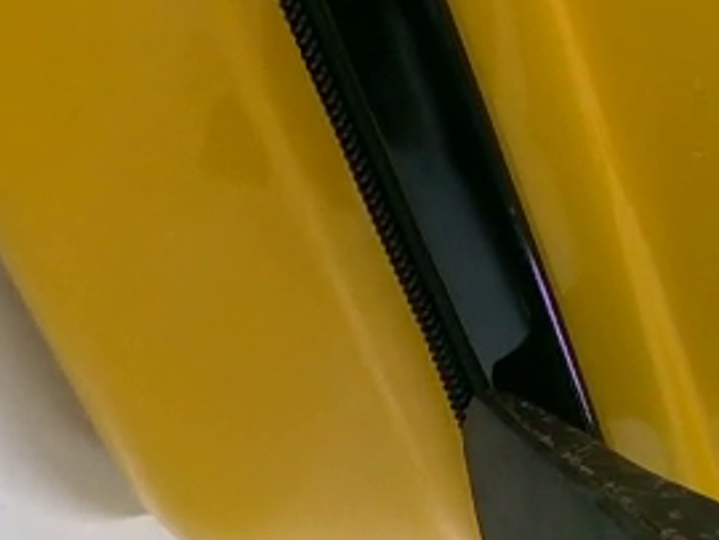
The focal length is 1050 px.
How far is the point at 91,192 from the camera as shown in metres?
0.164

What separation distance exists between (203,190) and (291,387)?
3.5 cm

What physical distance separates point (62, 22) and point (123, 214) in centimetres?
3.1

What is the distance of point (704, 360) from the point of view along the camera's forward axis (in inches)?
5.73

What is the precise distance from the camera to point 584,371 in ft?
0.483

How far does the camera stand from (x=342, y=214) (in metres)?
0.145

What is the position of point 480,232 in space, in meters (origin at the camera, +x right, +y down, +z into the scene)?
(0.015, -0.005, 0.142)

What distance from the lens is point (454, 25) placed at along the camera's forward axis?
0.133 meters

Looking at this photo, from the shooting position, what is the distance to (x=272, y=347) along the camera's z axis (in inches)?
6.44

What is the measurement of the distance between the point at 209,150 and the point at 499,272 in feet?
0.146

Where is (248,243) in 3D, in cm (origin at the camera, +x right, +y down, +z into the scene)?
(-1.7, -0.4, 15.5)

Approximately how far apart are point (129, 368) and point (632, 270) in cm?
8.8

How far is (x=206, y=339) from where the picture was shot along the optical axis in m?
0.169

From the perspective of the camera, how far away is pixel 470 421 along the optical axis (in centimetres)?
15.3

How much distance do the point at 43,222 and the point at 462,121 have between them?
7.7 cm

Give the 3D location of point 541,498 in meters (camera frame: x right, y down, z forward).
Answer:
(0.020, 0.026, 0.119)

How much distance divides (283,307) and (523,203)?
0.131ft

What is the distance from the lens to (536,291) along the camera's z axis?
0.474ft
